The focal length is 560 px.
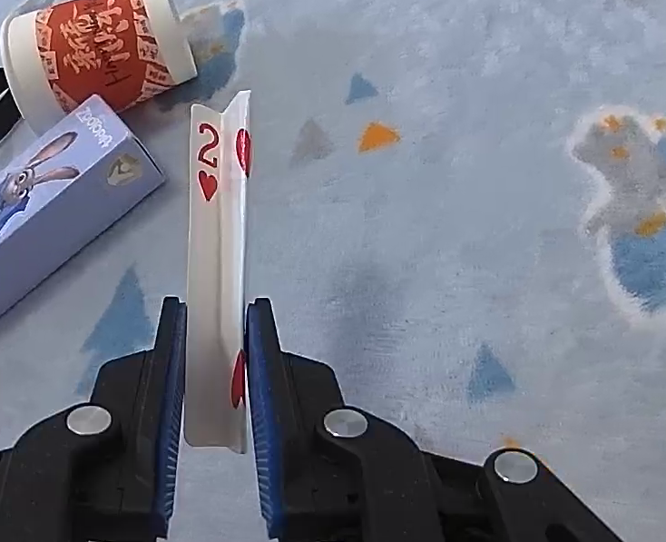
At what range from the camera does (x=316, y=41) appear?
25.1cm

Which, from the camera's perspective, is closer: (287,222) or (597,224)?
(597,224)

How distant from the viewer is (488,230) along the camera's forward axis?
7.30 inches

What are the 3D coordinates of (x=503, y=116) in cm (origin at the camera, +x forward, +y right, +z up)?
(20.5, 6.8, 5.7)

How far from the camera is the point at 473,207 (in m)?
0.191

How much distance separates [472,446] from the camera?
15.5cm

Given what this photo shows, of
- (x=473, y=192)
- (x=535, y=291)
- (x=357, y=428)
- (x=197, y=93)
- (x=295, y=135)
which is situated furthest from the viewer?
(x=197, y=93)

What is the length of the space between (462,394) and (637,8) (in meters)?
0.193

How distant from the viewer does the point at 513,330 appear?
0.550 ft

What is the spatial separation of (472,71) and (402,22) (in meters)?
0.048

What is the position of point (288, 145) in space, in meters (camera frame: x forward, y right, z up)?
(0.223, -0.018, 0.051)

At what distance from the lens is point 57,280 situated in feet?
0.712

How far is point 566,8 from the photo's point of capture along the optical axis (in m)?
0.224

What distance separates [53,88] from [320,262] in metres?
0.137

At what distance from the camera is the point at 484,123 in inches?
8.10

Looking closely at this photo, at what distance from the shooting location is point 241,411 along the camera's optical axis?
0.394ft

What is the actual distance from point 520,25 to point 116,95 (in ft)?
0.609

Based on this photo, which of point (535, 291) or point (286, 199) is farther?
point (286, 199)

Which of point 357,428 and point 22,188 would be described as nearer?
point 357,428

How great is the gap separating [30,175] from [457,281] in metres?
0.172

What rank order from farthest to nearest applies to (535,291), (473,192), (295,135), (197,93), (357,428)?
(197,93)
(295,135)
(473,192)
(535,291)
(357,428)

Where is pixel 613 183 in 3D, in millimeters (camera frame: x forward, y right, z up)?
(181, 102, 26)

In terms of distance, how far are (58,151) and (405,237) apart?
0.472ft
